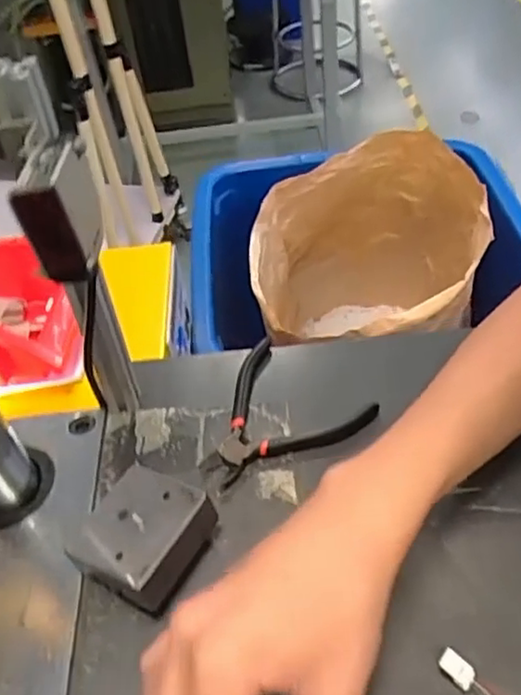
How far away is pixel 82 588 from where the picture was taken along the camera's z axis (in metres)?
0.38

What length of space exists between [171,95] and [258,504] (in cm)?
240.7

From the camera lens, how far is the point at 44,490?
17.13 inches

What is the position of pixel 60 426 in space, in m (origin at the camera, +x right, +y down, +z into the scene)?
(-0.142, 0.056, 0.463)

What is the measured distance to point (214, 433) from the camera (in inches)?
17.56

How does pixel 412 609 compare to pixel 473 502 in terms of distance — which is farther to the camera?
pixel 473 502

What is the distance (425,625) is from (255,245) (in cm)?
56.6

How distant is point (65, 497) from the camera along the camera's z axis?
1.402 feet

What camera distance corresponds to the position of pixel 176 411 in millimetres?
461

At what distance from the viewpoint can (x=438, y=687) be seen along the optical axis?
32.9cm

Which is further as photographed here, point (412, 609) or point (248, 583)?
point (412, 609)

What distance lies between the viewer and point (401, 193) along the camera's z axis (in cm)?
102.3

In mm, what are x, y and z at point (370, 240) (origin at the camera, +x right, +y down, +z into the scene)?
(189, -184, 1098)

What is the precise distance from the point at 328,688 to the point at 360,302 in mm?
999

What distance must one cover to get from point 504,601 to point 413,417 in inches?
4.67

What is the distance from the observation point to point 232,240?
1.11 meters

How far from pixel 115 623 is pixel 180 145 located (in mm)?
2244

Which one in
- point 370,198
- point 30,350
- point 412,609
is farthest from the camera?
point 370,198

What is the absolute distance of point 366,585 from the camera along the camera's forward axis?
0.28m

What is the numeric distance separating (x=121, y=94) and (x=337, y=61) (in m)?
1.29

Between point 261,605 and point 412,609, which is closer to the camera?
point 261,605

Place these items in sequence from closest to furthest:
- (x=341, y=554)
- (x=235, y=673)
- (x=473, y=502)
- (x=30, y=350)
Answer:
(x=235, y=673) → (x=341, y=554) → (x=473, y=502) → (x=30, y=350)

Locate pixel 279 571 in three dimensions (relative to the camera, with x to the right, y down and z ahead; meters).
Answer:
(0.008, 0.093, 0.268)
